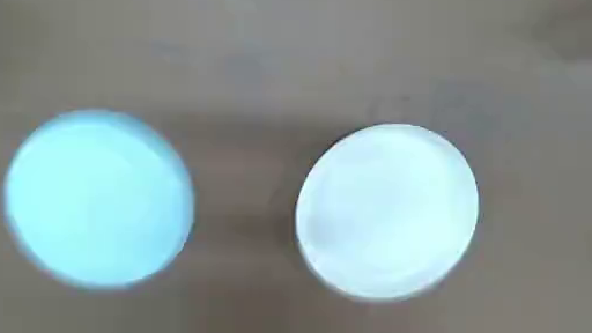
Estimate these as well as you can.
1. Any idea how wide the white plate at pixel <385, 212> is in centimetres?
The white plate at pixel <385, 212> is roughly 19 centimetres across.
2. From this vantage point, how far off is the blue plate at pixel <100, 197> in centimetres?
The distance from the camera to the blue plate at pixel <100, 197> comes out to 41 centimetres.
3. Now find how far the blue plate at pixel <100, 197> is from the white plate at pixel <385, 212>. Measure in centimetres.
Between the white plate at pixel <385, 212> and the blue plate at pixel <100, 197>, the distance is 28 centimetres.
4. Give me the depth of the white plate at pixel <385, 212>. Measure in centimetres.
The distance from the camera to the white plate at pixel <385, 212> comes out to 46 centimetres.
